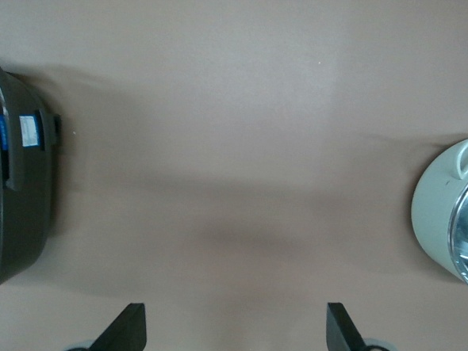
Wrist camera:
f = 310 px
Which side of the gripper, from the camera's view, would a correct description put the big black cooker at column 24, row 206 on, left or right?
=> left
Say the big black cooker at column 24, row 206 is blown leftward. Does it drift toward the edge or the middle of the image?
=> the edge
